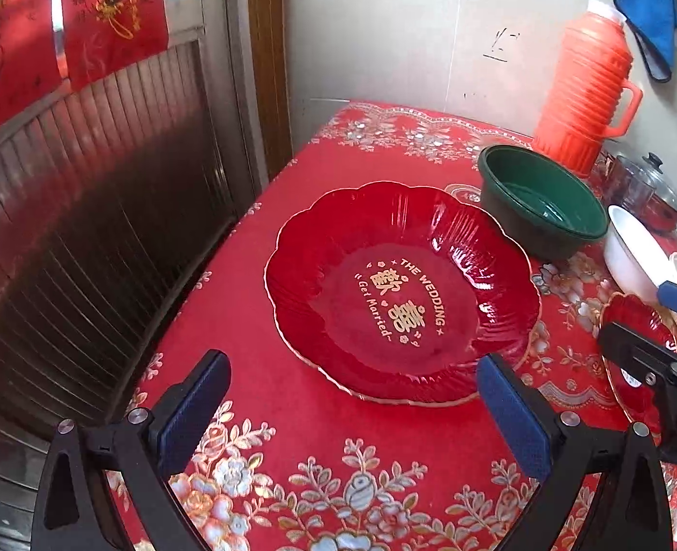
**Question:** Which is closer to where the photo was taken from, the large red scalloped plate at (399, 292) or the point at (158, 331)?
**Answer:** large red scalloped plate at (399, 292)

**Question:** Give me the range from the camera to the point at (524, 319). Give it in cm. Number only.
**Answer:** 18.3

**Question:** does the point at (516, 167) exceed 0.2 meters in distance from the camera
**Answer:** yes

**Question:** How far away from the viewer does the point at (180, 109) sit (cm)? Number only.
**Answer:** 39.0

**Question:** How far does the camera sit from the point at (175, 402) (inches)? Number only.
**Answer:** 3.0

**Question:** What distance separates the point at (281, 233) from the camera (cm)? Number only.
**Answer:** 22.3

